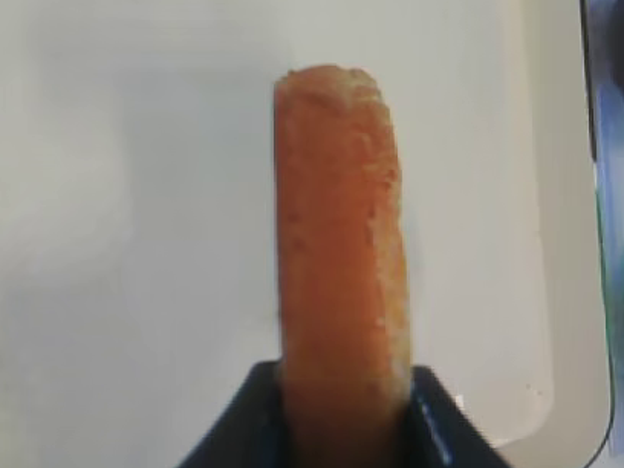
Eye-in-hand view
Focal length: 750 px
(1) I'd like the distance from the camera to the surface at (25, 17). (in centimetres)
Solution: 23.3cm.
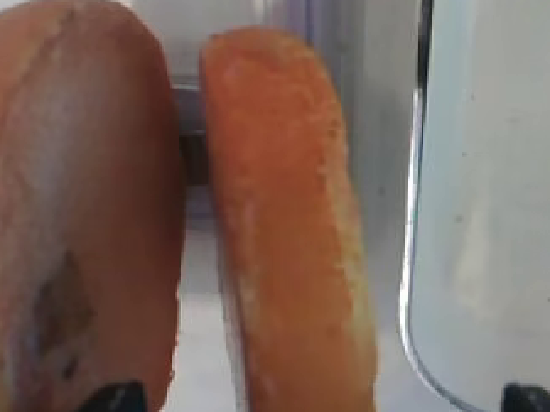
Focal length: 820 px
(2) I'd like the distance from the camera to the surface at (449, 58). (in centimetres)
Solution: 17.8cm.
